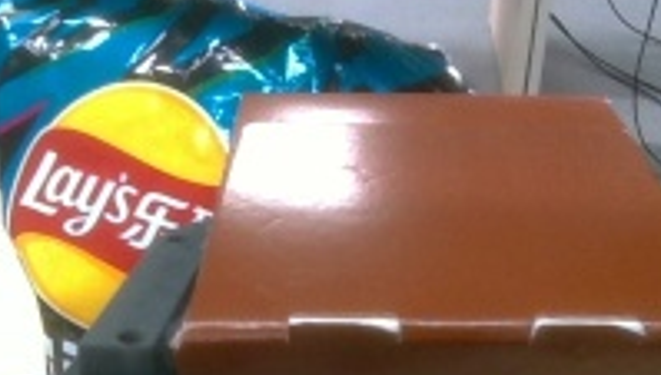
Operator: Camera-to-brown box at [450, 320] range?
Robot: Looks like 0.066 m.
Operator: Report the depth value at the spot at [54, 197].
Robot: The spot at [54, 197] sits about 0.160 m away.
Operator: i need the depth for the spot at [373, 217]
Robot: Around 0.079 m.
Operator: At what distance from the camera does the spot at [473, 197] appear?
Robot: Depth: 0.082 m.
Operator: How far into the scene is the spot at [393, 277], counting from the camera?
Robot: Depth: 0.071 m.
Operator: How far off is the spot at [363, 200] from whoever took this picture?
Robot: Looks like 0.082 m.
